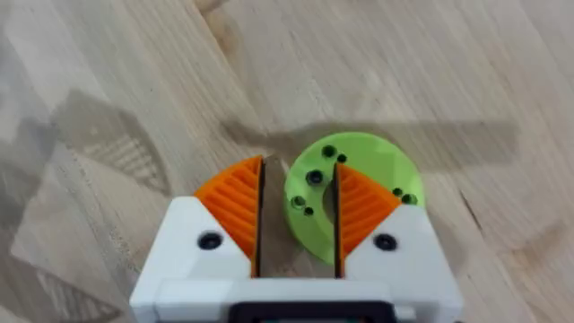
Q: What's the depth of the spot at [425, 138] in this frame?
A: 0.223m
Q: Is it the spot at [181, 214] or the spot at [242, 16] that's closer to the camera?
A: the spot at [181, 214]
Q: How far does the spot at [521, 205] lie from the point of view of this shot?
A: 0.217m
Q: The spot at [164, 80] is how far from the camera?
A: 0.240m
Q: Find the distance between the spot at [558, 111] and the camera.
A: 0.216m
